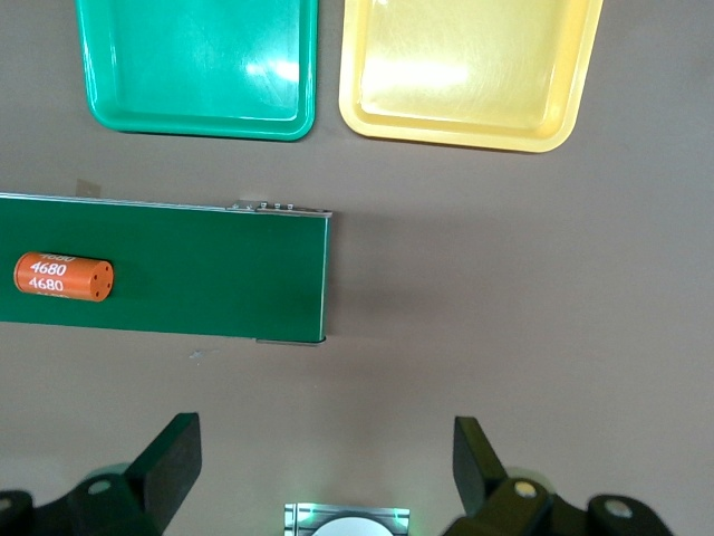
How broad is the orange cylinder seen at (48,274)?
About 4.4 centimetres.
